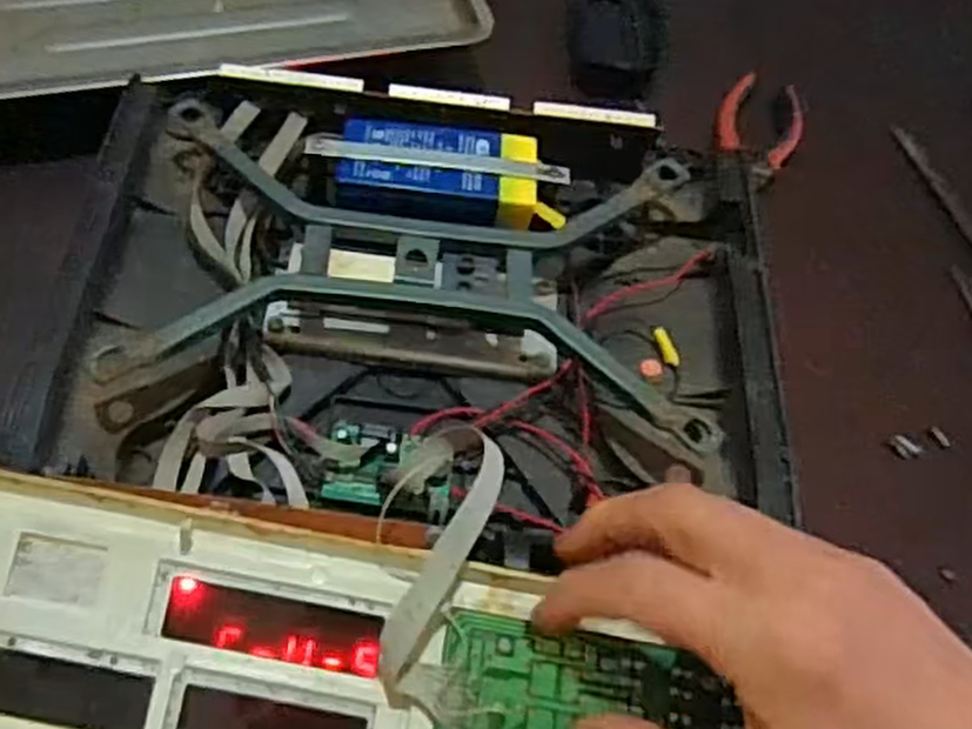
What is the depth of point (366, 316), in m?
0.415
